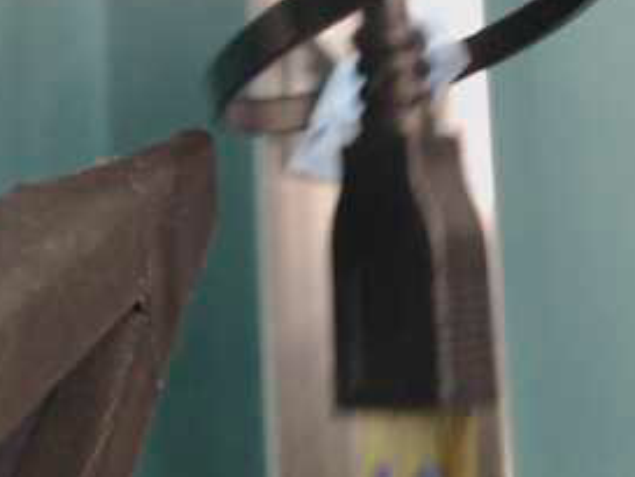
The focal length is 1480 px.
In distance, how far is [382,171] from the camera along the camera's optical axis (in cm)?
14.7

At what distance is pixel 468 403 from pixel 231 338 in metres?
0.073

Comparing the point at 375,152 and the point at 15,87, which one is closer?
the point at 375,152

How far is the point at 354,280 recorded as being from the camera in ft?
0.482

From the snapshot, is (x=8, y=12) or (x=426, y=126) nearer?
(x=426, y=126)

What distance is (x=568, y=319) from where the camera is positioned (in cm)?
21.4

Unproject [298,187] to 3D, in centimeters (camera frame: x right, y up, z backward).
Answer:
(-0.2, 0.6, -18.6)

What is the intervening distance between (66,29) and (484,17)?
2.42 inches

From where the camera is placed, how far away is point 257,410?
0.209 metres

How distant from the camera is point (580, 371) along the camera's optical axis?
0.699 feet

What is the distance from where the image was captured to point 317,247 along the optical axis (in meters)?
0.185

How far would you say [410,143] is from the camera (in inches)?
5.74

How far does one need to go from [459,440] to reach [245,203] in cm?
7.3

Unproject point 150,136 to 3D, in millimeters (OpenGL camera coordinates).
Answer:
(-24, 15, -212)

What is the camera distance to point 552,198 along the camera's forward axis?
8.48 inches

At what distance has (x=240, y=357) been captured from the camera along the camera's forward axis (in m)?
0.209

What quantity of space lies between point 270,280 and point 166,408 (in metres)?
0.029

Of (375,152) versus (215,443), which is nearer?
(375,152)

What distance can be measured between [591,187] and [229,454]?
65mm

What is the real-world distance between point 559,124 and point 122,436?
0.105 meters

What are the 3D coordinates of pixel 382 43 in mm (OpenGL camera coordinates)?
(7, 20, -149)
